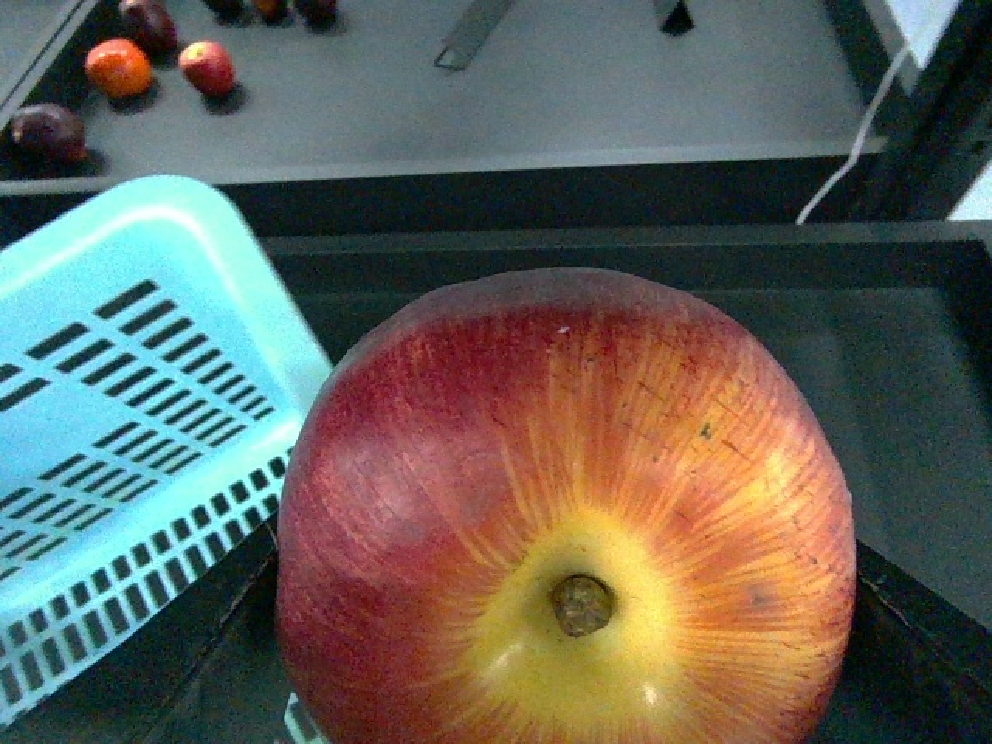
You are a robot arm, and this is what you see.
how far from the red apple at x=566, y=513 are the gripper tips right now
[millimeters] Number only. 39
